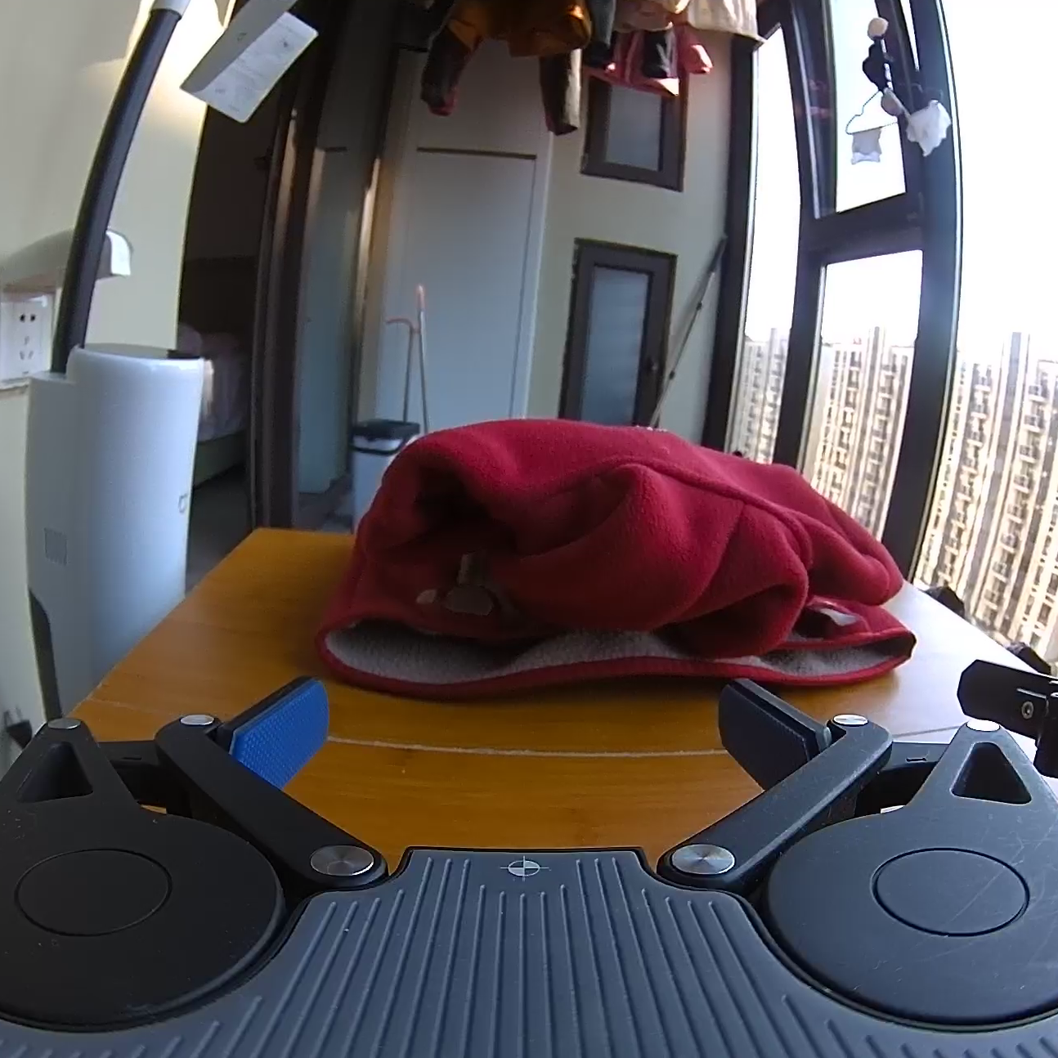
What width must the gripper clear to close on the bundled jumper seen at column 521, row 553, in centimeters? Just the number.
12.0

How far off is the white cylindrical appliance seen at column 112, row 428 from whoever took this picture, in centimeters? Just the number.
32.4

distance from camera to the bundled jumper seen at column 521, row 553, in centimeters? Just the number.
27.4

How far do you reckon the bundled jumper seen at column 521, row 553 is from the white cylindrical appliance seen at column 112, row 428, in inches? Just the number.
10.8

